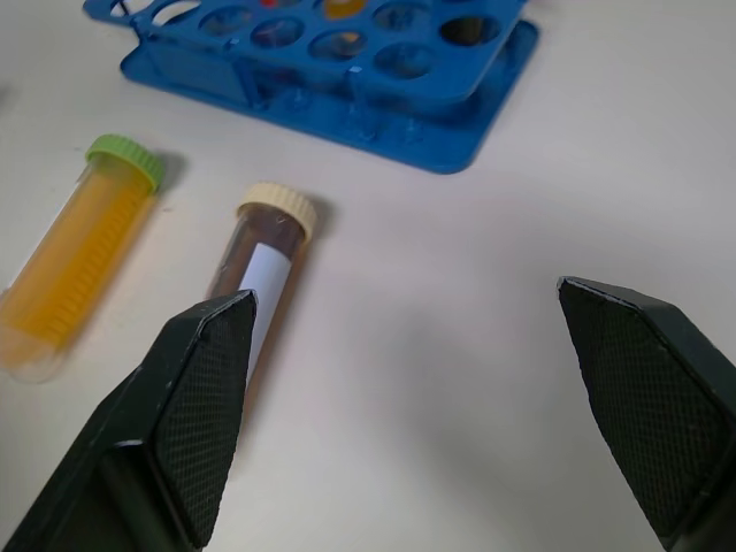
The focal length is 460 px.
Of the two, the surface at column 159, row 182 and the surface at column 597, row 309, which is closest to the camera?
The surface at column 597, row 309.
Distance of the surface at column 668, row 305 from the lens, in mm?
About 74 mm.
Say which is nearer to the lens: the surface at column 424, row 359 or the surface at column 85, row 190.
The surface at column 424, row 359.
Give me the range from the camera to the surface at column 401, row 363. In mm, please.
About 179 mm.
